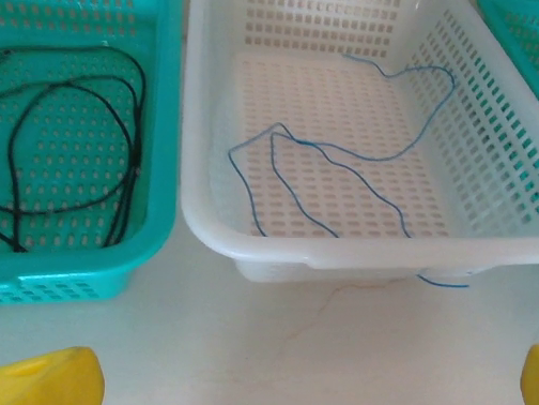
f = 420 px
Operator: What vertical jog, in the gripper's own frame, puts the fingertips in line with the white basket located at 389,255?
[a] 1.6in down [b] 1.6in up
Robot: [a]
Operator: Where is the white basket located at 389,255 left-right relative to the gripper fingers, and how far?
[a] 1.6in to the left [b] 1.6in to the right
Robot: [b]
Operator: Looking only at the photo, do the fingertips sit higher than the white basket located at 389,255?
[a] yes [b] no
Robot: [b]
